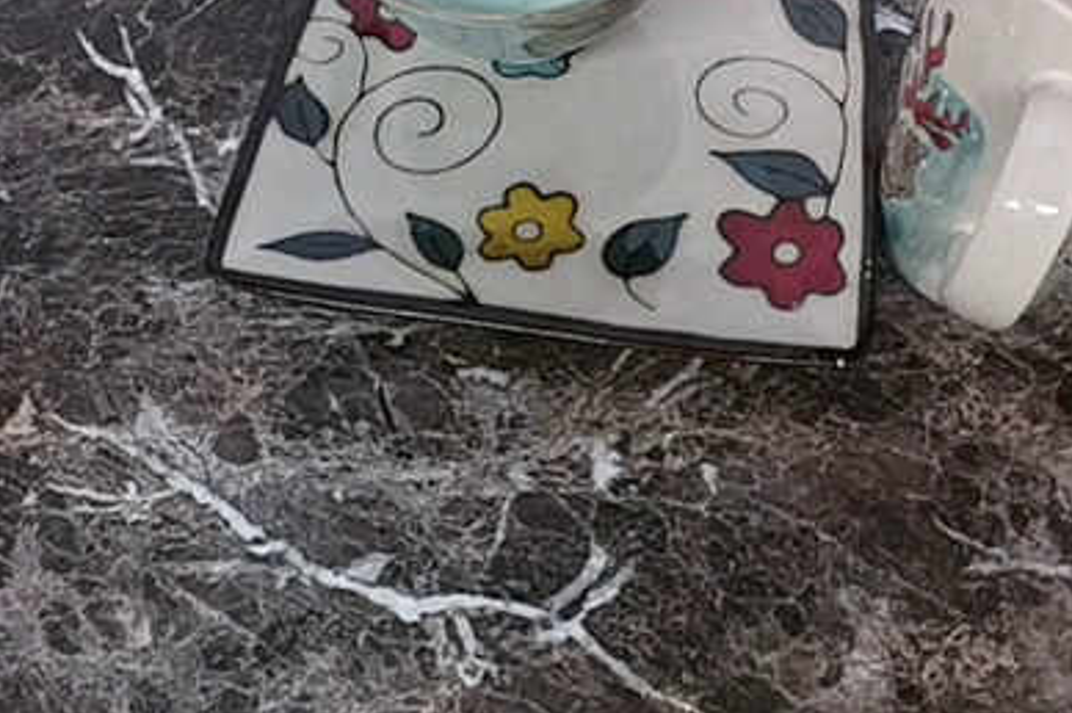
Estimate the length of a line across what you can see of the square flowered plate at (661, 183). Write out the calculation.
Real size: about 20.8 cm
Edges: (276, 71), (867, 133)
Size in pixels = sqrt((867 - 276)^2 + (133 - 71)^2) = 594 px
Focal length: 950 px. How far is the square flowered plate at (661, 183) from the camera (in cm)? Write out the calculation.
Depth = focal length * real size / size in pixels = 950 * 20.8 / 594 = 33.3 cm
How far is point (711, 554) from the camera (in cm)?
26.1
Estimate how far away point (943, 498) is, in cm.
26.2
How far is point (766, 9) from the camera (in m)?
0.338
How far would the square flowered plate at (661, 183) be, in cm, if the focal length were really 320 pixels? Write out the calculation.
Depth = focal length * real size / size in pixels = 320 * 20.8 / 594 = 11.2 cm
